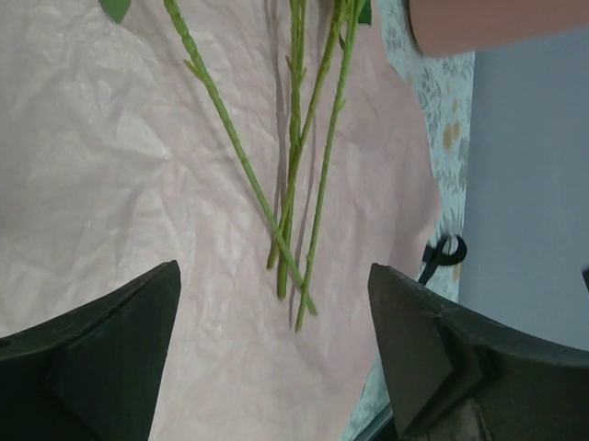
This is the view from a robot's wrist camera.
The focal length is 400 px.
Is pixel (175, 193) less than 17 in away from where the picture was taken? Yes
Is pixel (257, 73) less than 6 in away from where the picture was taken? No
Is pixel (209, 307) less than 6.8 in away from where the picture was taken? No
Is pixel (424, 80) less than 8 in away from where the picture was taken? No
